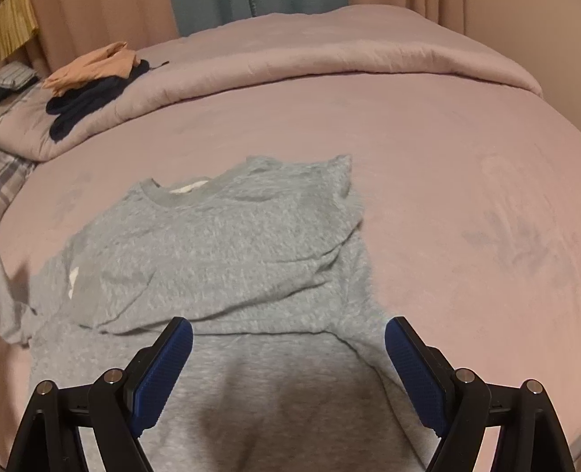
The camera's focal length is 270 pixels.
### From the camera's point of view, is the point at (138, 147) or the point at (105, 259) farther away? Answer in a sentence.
The farther one is the point at (138, 147).

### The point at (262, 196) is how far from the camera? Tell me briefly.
0.288 meters.

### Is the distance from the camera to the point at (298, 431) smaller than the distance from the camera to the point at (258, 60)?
yes

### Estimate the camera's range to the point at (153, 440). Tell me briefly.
0.142 meters.

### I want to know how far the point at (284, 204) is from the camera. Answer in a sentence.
The depth is 0.274 meters.

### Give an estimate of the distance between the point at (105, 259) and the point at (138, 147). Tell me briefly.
Somewhere around 0.299 meters.

